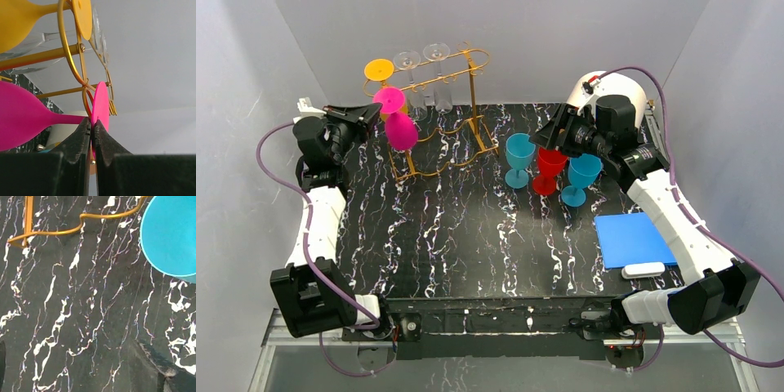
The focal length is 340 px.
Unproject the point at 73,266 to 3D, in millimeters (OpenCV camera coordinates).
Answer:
(-41, -44, 550)

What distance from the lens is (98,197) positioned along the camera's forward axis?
0.55 m

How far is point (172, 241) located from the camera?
1.065ft

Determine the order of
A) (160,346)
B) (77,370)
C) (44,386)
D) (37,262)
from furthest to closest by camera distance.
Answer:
(37,262) → (44,386) → (77,370) → (160,346)

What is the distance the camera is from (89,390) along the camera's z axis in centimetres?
49.4

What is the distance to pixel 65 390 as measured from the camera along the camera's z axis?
51.9cm

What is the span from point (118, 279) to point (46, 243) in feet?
0.55

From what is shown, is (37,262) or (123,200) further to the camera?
(37,262)

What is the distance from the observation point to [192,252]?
0.35 m

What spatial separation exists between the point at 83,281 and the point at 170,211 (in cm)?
24.9

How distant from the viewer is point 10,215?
0.67 meters

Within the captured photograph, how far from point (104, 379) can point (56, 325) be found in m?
0.13

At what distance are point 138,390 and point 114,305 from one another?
0.37 m

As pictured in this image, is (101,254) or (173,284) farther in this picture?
(101,254)

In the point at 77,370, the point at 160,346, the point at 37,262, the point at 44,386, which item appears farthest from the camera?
the point at 37,262

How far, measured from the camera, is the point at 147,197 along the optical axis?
0.49 meters

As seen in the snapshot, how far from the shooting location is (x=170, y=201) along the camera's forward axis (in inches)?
11.84

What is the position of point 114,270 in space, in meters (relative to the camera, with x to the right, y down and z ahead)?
(0.023, -0.035, 0.505)

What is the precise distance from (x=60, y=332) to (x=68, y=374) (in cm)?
6.9

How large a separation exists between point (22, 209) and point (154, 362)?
0.59m

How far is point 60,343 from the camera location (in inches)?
21.26

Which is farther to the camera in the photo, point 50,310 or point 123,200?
point 50,310

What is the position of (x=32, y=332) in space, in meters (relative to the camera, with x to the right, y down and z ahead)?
(-0.116, 0.068, 0.580)
